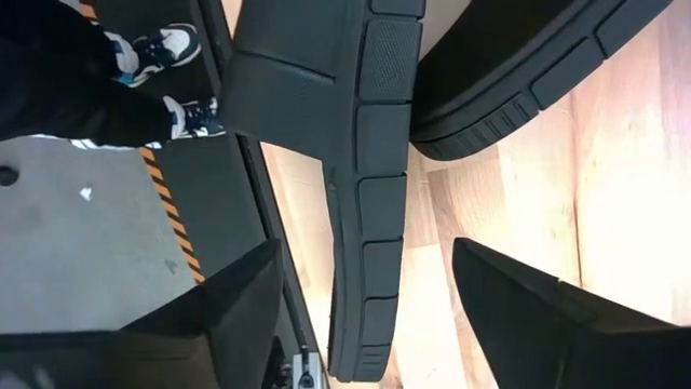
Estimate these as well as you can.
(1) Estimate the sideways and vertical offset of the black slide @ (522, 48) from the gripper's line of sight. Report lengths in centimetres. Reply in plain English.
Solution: Just 5.0 centimetres right and 6.0 centimetres up.
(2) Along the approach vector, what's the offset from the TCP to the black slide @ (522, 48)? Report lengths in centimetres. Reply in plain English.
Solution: Something like 3.2 centimetres.
